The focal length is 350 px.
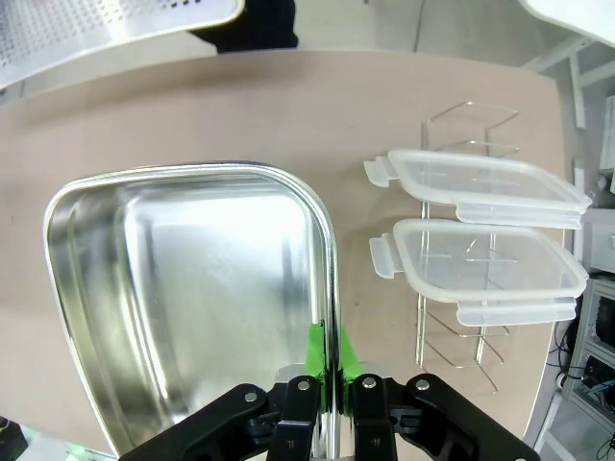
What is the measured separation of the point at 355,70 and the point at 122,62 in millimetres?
1368

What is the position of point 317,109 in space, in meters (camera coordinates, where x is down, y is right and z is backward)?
(-0.148, 0.012, -0.384)

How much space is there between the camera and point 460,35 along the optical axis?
1.181 m

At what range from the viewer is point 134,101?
1.266 ft

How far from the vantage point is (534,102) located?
37.3cm

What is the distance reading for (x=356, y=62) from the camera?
376mm

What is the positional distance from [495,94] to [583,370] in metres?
1.504

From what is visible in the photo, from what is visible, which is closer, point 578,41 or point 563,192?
point 563,192

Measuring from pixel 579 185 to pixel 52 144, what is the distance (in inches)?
67.42

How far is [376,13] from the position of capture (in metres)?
1.188

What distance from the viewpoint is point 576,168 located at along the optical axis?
3.788ft

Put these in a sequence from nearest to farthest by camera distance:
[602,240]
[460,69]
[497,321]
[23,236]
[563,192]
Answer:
[497,321] < [563,192] < [460,69] < [23,236] < [602,240]

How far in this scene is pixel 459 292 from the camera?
24.7 centimetres

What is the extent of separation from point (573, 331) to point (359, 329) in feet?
4.941

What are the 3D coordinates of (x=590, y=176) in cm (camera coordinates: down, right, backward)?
(-27.8, 127.4, -118.0)

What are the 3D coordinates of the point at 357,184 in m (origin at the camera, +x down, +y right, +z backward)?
(-0.061, 0.058, -0.392)

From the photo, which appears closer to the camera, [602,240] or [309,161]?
[309,161]

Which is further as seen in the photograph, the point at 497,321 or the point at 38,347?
the point at 38,347

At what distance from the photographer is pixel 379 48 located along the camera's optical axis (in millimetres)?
1205

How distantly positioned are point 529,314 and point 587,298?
1423mm

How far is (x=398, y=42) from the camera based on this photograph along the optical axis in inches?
47.21

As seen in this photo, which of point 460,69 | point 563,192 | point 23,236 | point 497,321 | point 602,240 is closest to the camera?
point 497,321

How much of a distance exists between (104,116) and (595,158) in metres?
1.777
